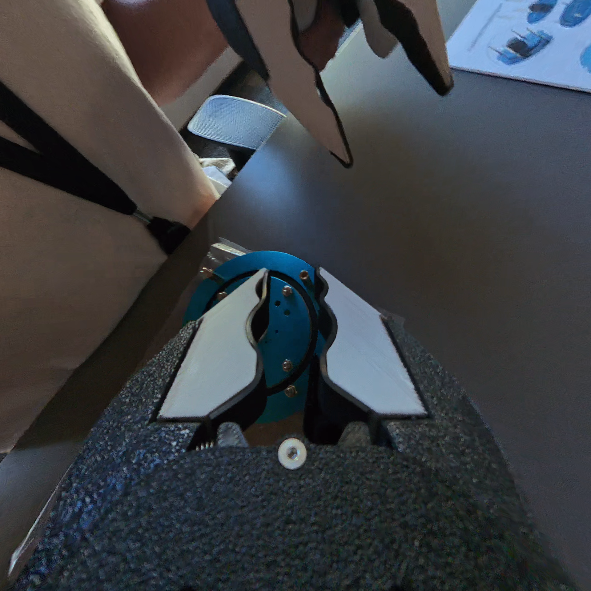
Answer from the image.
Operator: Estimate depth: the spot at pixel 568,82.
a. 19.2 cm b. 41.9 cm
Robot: a.
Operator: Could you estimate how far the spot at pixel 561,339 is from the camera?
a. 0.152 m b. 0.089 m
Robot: a.
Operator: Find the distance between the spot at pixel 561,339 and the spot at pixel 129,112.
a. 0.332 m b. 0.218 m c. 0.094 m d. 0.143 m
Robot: a.
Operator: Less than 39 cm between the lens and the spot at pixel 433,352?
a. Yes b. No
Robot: a.
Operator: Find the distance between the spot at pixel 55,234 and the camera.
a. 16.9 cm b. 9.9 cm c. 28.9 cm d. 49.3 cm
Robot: a.
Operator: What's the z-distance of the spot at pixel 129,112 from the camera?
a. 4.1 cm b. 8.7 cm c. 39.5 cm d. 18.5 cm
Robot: d.
